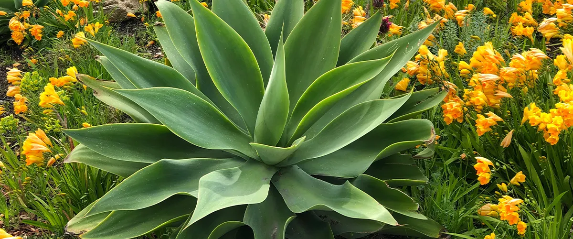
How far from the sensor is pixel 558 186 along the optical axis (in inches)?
79.3

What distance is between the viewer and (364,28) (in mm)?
2080

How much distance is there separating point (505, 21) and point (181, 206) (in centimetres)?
261

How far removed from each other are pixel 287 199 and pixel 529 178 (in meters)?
1.20

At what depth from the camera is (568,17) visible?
2352mm

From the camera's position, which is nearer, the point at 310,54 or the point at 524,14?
the point at 310,54

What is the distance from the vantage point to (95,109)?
3047mm

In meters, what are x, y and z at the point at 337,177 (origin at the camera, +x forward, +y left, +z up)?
(1.77, -0.20, -0.22)

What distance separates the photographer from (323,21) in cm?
197

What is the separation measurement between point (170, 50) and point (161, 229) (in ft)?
2.72

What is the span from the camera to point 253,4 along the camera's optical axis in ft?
12.9

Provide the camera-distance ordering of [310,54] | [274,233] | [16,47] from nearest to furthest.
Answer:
[274,233] → [310,54] → [16,47]

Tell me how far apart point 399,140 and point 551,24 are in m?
1.25

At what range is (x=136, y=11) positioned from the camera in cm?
446

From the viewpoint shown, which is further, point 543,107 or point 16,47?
point 16,47

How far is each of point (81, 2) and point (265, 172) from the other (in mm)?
2584

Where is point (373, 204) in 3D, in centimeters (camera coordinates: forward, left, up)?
(146, -28, -27)

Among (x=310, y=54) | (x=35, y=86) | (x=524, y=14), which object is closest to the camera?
(x=310, y=54)

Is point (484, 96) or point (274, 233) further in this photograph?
point (484, 96)

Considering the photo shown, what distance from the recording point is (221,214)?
5.74 feet

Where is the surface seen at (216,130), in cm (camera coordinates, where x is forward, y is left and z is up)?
(177, 28, -4)

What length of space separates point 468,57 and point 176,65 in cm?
175

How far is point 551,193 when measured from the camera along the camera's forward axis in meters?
2.02
